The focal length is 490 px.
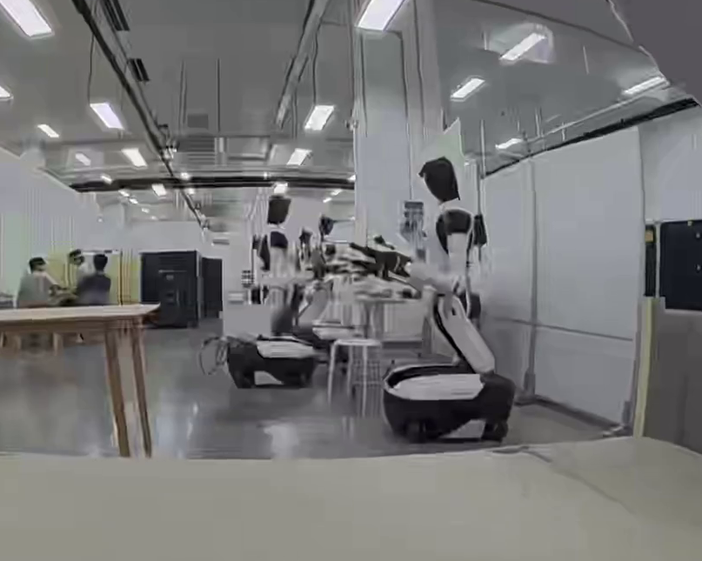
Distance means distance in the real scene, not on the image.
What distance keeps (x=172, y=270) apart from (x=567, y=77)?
7618 millimetres

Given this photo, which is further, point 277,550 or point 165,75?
point 165,75

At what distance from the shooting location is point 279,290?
3.966 m

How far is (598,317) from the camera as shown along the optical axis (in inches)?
114.33

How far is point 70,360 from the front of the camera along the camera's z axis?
5.116 metres

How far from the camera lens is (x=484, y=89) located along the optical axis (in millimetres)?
8405

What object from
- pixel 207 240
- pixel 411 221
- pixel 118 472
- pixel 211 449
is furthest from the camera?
pixel 207 240

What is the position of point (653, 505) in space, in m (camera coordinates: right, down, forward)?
(0.590, 0.391, 0.767)

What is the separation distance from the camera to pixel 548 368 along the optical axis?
3.347 m

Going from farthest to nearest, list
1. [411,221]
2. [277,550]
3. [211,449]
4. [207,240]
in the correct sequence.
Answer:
1. [207,240]
2. [411,221]
3. [211,449]
4. [277,550]

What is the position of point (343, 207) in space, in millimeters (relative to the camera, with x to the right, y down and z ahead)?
(-120, -1292, 8731)

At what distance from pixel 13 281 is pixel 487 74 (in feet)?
27.479

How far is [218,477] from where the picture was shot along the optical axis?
91.8 cm

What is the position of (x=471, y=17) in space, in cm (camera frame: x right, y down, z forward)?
(192.7, -402.7, 690.9)

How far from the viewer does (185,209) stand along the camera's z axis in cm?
799.5

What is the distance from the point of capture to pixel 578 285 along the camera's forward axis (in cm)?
308.4

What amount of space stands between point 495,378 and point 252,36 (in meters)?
6.743

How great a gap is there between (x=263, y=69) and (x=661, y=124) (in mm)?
6614

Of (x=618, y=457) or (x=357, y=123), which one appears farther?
(x=357, y=123)

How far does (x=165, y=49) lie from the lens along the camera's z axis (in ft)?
23.819

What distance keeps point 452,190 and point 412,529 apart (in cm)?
228.0

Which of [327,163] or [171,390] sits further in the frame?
[327,163]

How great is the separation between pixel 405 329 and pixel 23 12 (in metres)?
5.137
